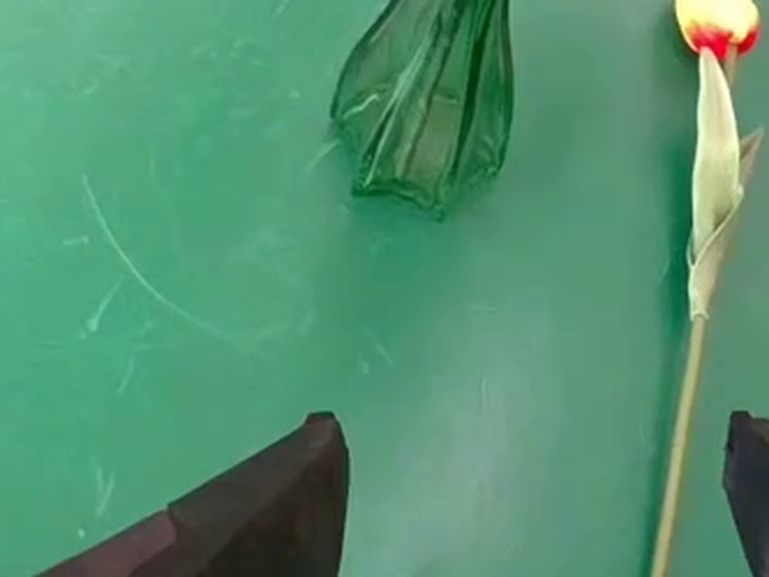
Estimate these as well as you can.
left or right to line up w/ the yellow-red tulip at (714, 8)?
right
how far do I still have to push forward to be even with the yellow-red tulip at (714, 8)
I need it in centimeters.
23.7
